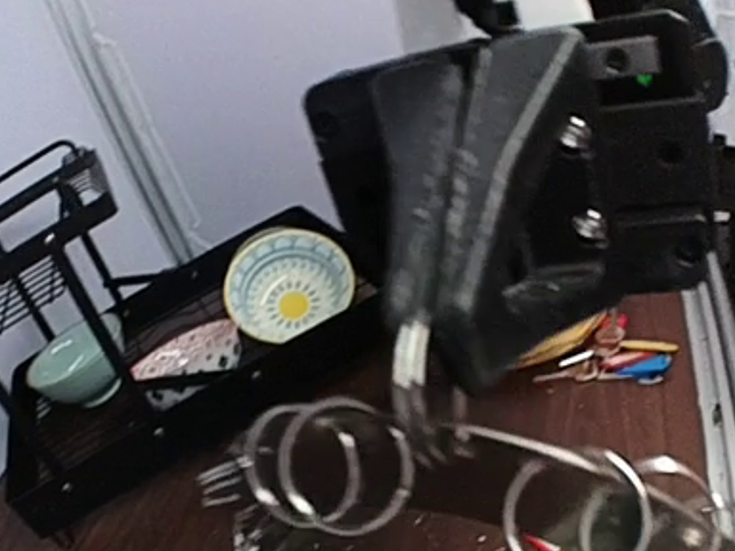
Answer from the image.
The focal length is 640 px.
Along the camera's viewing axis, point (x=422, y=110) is 12.7 cm out.
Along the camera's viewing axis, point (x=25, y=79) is 74.2 cm out.
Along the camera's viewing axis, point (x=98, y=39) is 82.3 cm out.
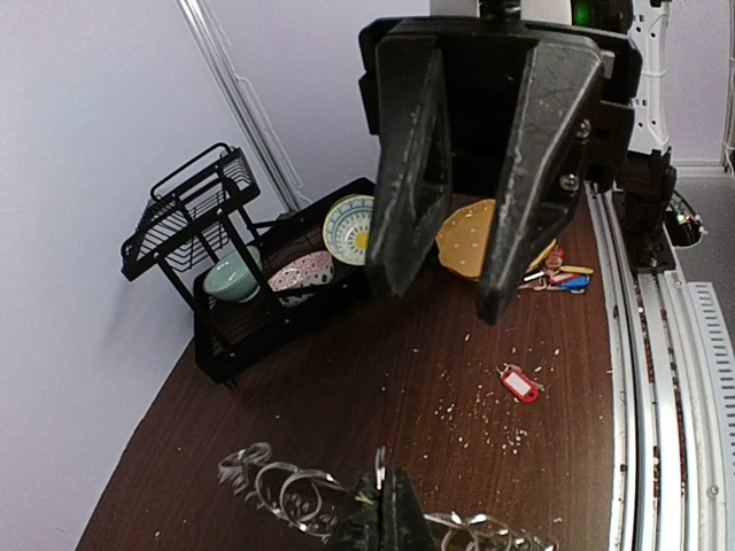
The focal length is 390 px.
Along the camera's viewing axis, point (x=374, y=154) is 82.1 cm out.
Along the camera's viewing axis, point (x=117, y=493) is 46.2 cm out.
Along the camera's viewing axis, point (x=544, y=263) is 52.3 cm out.
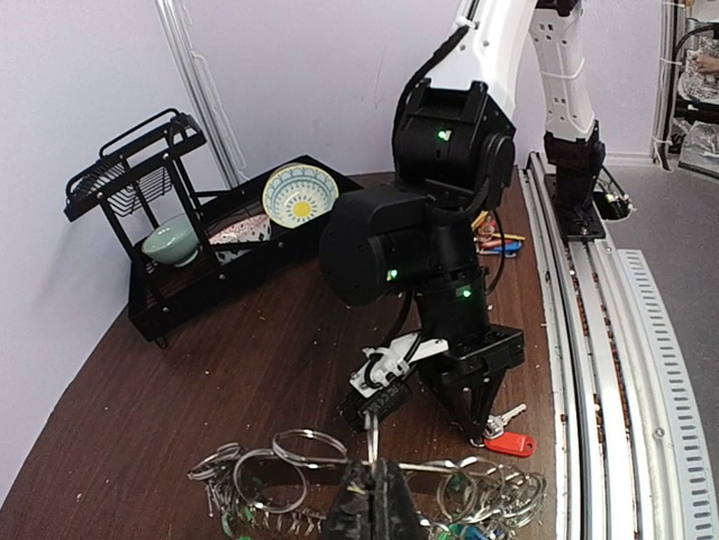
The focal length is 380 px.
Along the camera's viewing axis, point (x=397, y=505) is 6.9 cm out.
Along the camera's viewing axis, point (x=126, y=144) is 54.6 cm out.
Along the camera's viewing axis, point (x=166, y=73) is 68.6 cm out.
